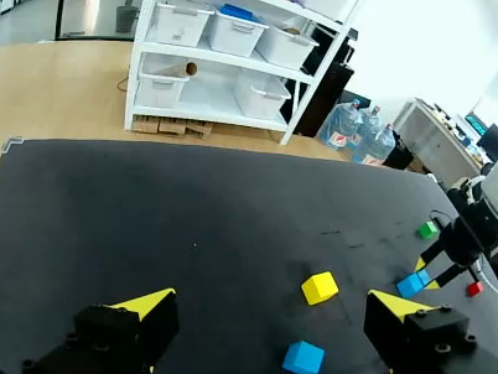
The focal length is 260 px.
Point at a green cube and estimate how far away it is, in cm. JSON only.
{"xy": [428, 229], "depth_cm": 51.7}
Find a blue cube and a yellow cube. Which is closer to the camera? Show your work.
Blue cube: pixel (304, 357), depth ~ 23.2 cm
Yellow cube: pixel (321, 286), depth ~ 30.2 cm
Depths: 23.2 < 30.2
Closer: blue cube
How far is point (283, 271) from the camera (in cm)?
32.9
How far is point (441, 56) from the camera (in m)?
2.002
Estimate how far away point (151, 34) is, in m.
1.106
